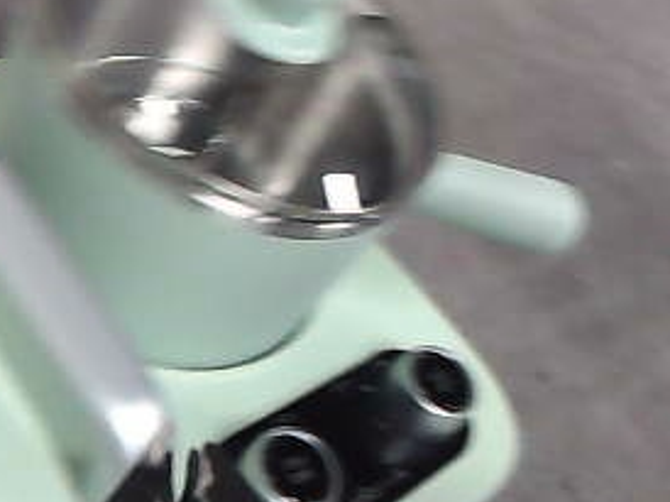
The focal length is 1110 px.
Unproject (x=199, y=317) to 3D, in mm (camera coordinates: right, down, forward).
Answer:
(-46, 23, 377)

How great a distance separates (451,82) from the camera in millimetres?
723

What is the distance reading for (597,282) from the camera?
2.152 ft

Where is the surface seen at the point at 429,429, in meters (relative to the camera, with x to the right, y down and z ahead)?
(0.034, 0.067, 0.427)

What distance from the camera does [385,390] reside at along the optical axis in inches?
17.01

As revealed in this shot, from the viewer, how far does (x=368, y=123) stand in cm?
41.3

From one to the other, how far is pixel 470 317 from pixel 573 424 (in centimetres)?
7.1

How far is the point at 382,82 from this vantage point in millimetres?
414

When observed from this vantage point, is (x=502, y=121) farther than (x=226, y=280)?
Yes

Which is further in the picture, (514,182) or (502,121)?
(502,121)

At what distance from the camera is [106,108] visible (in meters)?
0.335

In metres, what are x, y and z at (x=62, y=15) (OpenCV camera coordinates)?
(-0.093, -0.081, 0.371)

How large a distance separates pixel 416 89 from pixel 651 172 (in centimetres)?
39.3

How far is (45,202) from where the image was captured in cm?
36.0

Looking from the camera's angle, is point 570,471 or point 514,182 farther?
point 570,471

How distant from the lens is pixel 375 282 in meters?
0.479

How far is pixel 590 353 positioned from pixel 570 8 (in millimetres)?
350

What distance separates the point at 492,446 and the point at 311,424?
8.2cm

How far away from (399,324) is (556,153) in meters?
0.294

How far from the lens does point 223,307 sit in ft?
1.225

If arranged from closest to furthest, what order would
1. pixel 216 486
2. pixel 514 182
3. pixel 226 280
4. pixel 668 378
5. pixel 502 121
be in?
pixel 216 486, pixel 226 280, pixel 514 182, pixel 668 378, pixel 502 121

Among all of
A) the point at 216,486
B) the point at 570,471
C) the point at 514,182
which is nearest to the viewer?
the point at 216,486

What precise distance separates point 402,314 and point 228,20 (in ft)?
0.544
